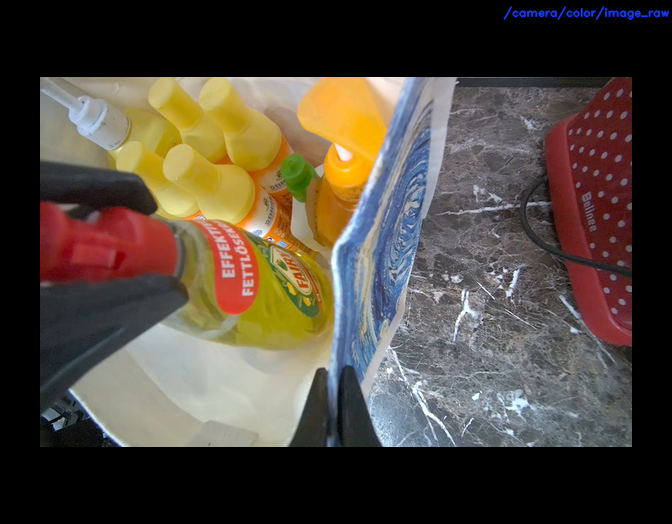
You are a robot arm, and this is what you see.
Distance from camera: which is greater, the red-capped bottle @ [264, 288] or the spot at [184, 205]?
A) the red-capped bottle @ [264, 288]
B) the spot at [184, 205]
B
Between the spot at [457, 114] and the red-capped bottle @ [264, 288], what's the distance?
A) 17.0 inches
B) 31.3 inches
A
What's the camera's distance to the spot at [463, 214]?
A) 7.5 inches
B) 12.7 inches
B
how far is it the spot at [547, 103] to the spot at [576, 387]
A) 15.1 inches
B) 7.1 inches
A
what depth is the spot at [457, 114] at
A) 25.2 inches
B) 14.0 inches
B
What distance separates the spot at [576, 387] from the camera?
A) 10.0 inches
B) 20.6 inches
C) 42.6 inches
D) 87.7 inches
A
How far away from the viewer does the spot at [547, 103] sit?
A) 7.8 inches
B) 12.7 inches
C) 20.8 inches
B
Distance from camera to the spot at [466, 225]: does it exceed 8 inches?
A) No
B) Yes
B
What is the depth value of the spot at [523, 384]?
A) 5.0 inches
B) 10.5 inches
B
